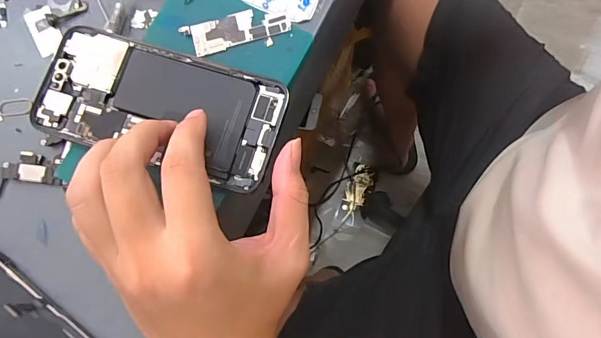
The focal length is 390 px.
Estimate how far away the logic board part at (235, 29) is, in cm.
26.7
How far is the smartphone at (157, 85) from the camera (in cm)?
25.3
